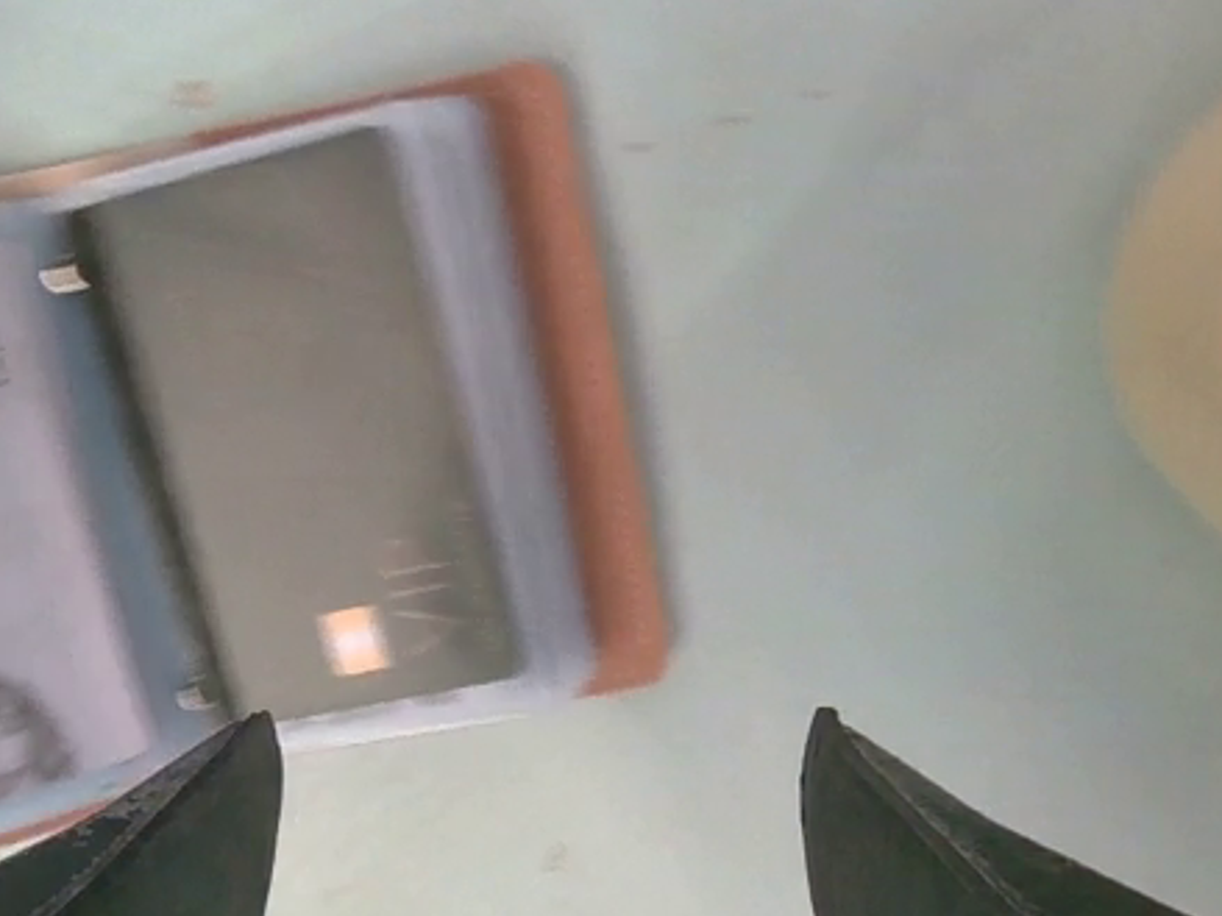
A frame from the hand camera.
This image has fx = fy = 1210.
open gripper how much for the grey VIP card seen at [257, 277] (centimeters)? 4.8
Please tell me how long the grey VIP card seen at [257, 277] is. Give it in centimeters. 8.4
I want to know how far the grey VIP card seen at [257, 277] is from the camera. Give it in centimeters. 17.6
